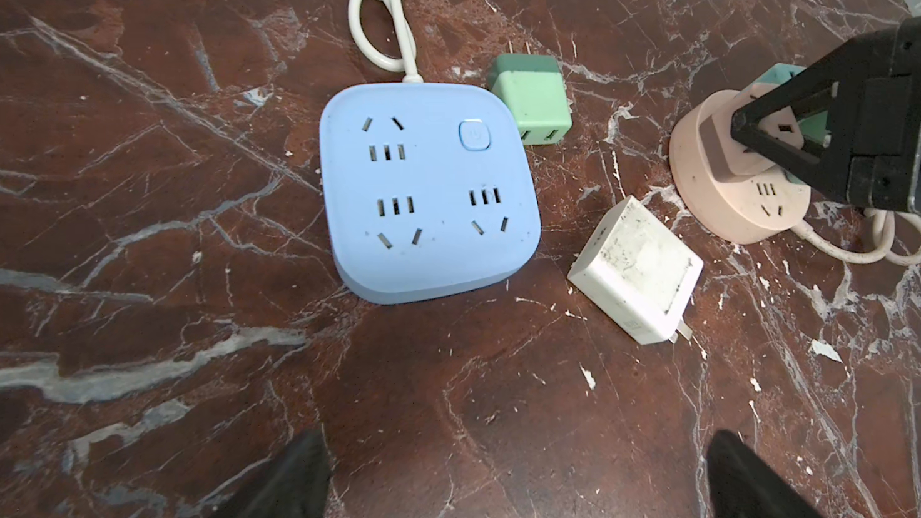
<question>Should the gripper head right in the camera's view if it wants to get sideways closer to the round pink socket?
(A) yes
(B) no</question>
<answer>A</answer>
<question>If I nudge the round pink socket closer to the blue socket block near (x=426, y=188), which way does it travel in the photo, right or left?
(A) right
(B) left</question>
<answer>B</answer>
<question>If the white plug near (x=637, y=276) tows the blue socket block near (x=426, y=188) behind it, which way is the pair heading in the image, right or left?
(A) left
(B) right</question>
<answer>B</answer>
<question>As the camera sees it, are both 'the gripper isn't left of the white plug near (x=637, y=276)' and 'the white plug near (x=637, y=276) isn't right of the gripper' true?
(A) yes
(B) no</question>
<answer>B</answer>
